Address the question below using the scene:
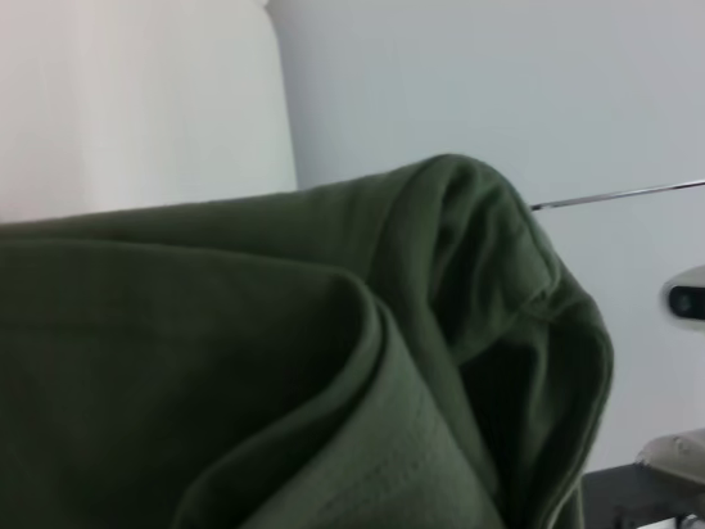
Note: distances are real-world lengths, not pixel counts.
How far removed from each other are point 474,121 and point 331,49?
0.144 metres

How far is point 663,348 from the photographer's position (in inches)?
24.96

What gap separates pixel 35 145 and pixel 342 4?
43.0 centimetres

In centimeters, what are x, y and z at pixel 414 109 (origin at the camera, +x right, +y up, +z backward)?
(5.4, 13.5, -68.2)

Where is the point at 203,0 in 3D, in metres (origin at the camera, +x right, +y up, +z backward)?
(-0.100, 0.178, -0.531)

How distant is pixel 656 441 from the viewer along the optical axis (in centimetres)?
35.2

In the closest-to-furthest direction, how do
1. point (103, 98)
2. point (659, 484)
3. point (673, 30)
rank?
point (659, 484)
point (103, 98)
point (673, 30)

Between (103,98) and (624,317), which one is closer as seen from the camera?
(103,98)

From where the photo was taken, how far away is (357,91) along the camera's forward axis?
2.279 ft

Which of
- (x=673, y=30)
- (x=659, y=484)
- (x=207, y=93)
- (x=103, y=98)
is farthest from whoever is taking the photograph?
(x=673, y=30)

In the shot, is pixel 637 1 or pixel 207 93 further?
pixel 637 1

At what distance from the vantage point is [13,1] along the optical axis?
0.329 m

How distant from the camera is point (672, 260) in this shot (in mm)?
631

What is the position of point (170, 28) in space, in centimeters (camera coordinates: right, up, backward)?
(-10.9, 14.1, -47.3)

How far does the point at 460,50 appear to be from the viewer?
671 millimetres

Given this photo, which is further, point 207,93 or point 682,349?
point 682,349

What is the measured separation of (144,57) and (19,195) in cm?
15.2

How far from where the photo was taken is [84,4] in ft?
1.256

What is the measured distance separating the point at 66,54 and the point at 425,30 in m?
0.387

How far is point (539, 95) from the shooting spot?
25.78 inches

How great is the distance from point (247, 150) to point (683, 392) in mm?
393

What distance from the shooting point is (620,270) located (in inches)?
25.23
